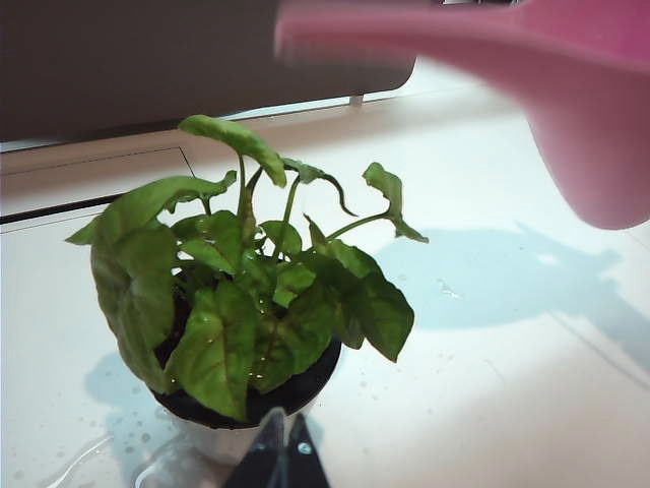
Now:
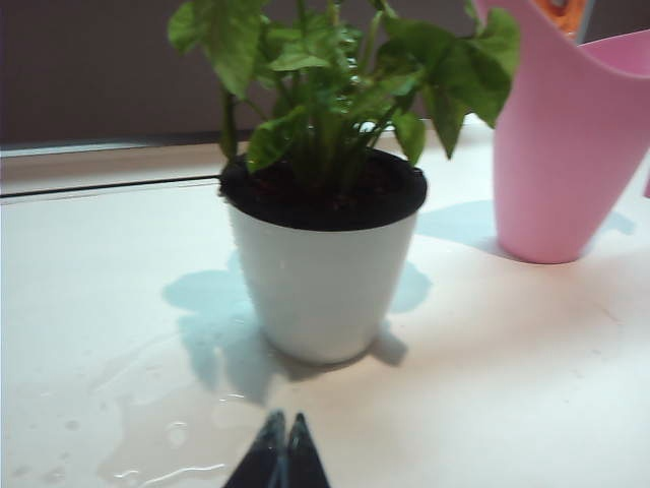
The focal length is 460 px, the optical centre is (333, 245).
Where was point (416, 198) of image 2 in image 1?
[328, 367]
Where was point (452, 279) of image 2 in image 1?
hidden
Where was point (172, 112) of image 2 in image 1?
[69, 109]
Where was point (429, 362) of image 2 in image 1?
[340, 449]
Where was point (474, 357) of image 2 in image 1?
[379, 438]
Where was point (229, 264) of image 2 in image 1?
hidden
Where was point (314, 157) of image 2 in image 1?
hidden
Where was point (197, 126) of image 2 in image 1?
[101, 121]
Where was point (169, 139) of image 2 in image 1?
[69, 137]
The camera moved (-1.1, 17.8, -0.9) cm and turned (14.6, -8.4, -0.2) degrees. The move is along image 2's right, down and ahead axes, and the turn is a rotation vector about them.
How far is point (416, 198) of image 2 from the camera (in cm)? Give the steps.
Same point in image 1: (328, 367)
Lens distortion: small
Without the rotation = (328, 367) rotated by (-14.6, 8.4, 0.2) degrees = (399, 507)
Parallax in y = 507 - 198 = 309 px
Pixels from centre = 507 - 245 = 262 px
Depth = (focal length × move down - pixels from centre × move ahead) / parallax = (460 × 17.8 - 262 × (-0.9)) / 309 = (8188 - (-235.8)) / 309 = 8423.8 / 309 = 27.3 cm
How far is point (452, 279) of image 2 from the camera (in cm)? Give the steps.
Same point in image 1: hidden, so can't triangulate
Depth ≈ 43.0 cm
